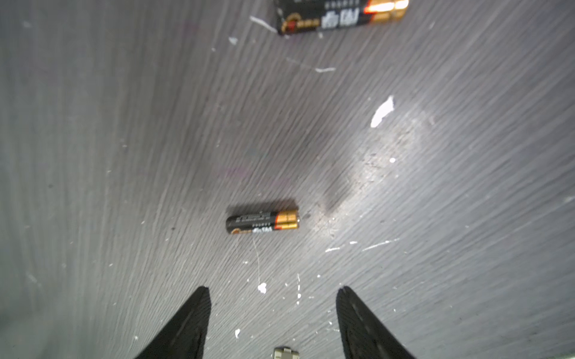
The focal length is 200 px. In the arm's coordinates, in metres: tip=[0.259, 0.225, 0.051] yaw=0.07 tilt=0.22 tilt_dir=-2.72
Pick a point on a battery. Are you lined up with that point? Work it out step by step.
Battery: at (263, 221)
Where the gripper would land: (284, 233)
Error right in the image ≈ -0.011 m
Error up in the image ≈ 0.016 m
Image right, in the arm's axes = (cos(yaw), sin(yaw)) = (cos(0.07), sin(0.07)) = (0.998, 0.070)
Image up, in the arm's axes = (-sin(yaw), cos(yaw)) = (-0.070, 0.998)
Move = error right · image right + error up · image up = -0.011 · (0.998, 0.070) + 0.016 · (-0.070, 0.998) = (-0.012, 0.015) m
New position = tip + move = (0.259, 0.225) + (-0.012, 0.015) = (0.247, 0.240) m
Distance to move = √((-0.012)² + 0.015²) = 0.019 m
Lined up (within 0.02 m)? 0.019 < 0.02, so yes
